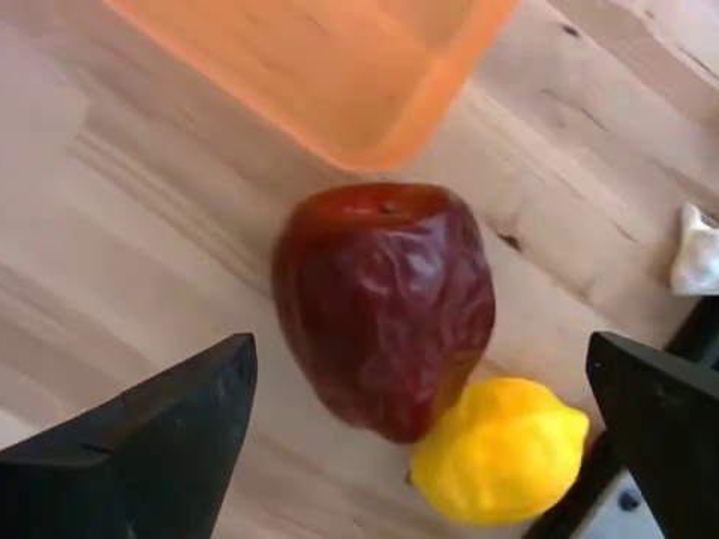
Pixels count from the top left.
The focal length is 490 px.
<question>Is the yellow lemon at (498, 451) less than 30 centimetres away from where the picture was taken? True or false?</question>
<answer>True.</answer>
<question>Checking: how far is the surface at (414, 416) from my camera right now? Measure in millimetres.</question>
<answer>About 155 millimetres.</answer>
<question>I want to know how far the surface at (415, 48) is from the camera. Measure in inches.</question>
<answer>About 7.7 inches.</answer>
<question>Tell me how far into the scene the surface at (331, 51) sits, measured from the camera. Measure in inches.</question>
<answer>About 7.6 inches.</answer>
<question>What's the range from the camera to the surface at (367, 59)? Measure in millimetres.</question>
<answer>About 194 millimetres.</answer>
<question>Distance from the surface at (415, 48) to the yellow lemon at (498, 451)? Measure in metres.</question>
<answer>About 0.160 metres.</answer>
